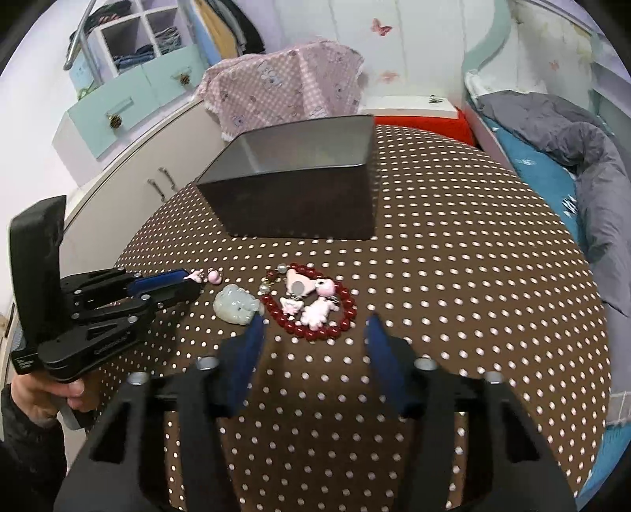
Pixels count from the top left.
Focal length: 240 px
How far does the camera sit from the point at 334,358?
around 13.9 cm
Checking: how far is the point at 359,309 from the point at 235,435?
around 11.7 cm
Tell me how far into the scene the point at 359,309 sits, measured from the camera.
around 15.5 cm
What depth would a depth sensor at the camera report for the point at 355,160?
around 14.2 cm
